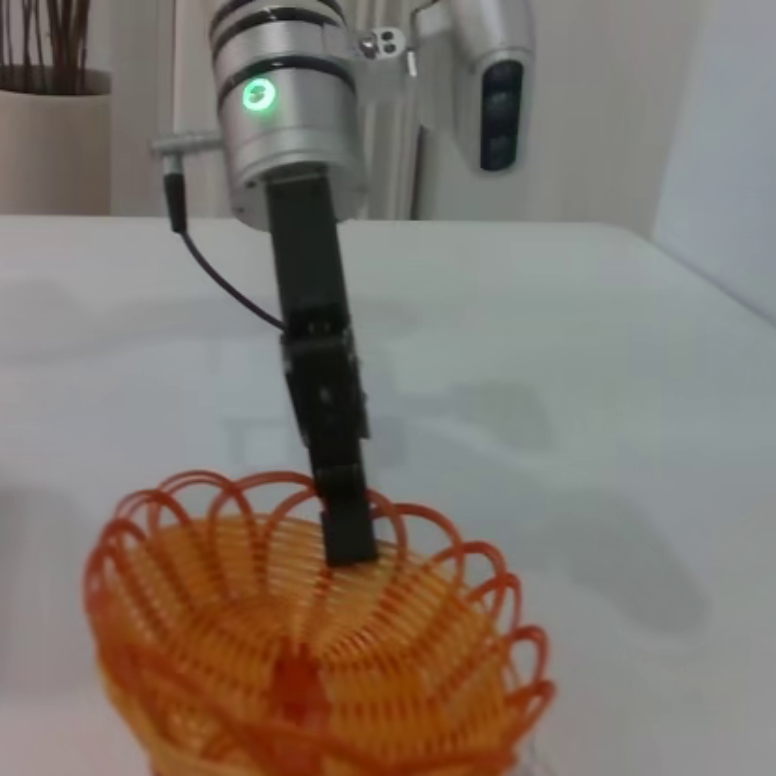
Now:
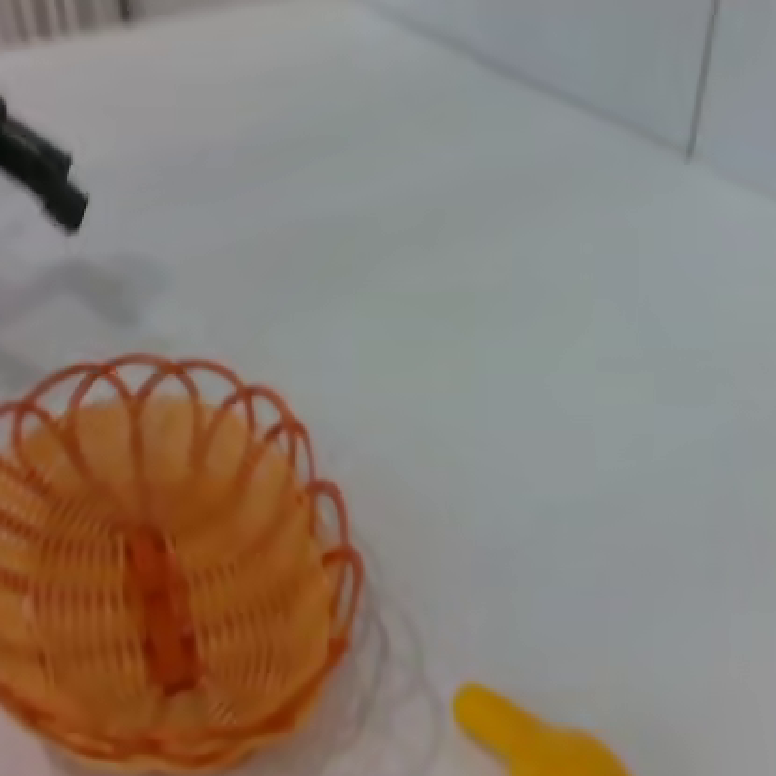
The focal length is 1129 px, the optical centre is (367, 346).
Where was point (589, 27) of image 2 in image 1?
out of view
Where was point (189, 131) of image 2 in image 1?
[460, 310]
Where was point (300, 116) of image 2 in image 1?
[573, 324]
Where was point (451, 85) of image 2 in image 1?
[740, 335]
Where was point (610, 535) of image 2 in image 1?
out of view
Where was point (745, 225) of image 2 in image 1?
out of view
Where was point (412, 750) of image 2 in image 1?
out of view
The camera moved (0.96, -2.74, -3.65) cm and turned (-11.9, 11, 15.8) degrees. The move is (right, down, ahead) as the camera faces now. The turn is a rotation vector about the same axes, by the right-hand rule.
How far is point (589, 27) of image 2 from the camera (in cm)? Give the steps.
In image 1: out of view, so can't triangulate
Depth ≈ 72.5 cm
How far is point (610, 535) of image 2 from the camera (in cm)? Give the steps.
In image 1: out of view, so can't triangulate
Depth ≈ 41.5 cm
